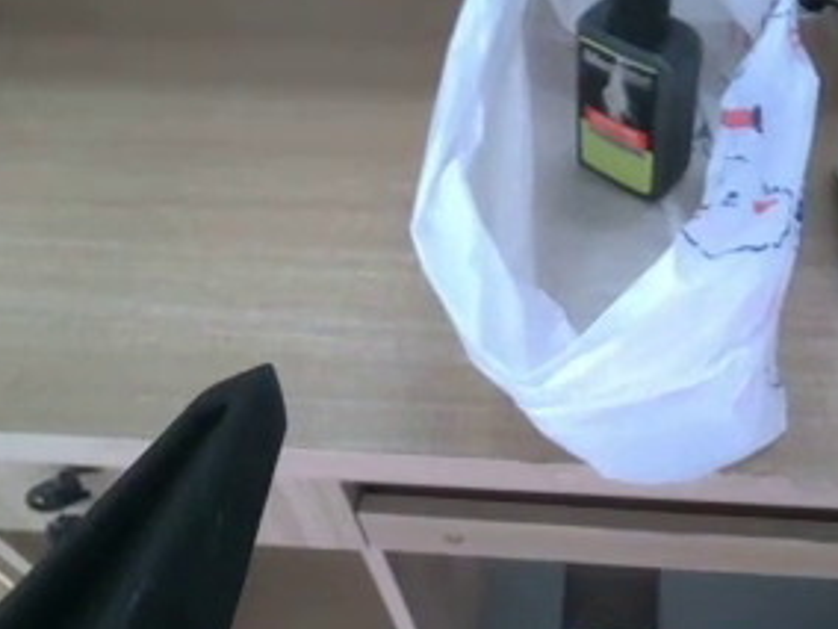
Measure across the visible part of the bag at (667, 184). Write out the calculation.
Actual size ≈ 17.9 cm
Edge pixels: (422, 159), (804, 198)
Apparent size = √((804 − 422)² + (198 − 159)²) = 384 px
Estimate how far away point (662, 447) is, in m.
0.436
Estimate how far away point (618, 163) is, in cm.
56.2
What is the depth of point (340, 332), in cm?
52.4
